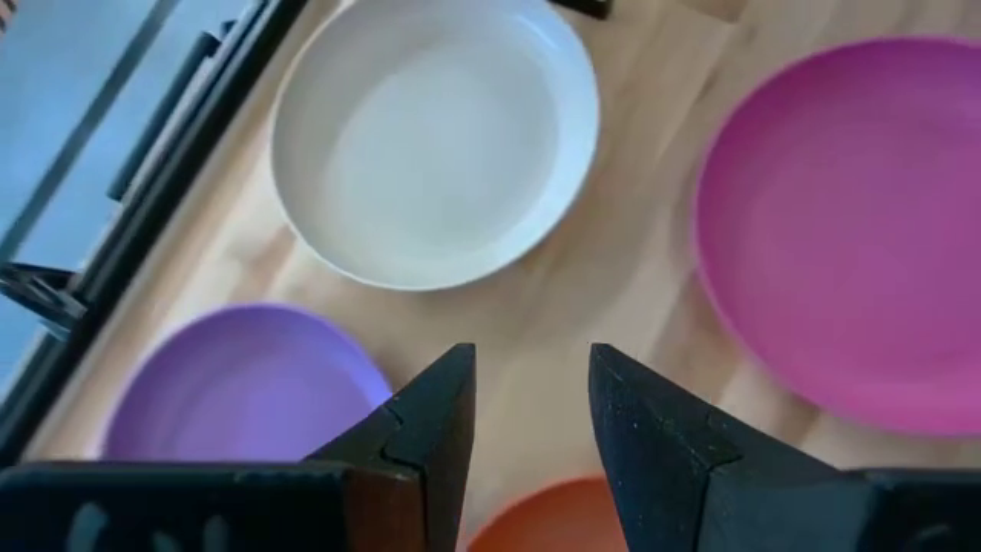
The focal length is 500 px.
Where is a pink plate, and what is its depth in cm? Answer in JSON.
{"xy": [839, 200], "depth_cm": 26.4}
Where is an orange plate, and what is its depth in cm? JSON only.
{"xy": [563, 520], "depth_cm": 25.3}
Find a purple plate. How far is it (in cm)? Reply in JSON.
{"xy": [256, 384], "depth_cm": 30.5}
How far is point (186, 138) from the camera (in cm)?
33.9
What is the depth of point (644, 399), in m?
0.078
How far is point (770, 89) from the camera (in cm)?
26.2
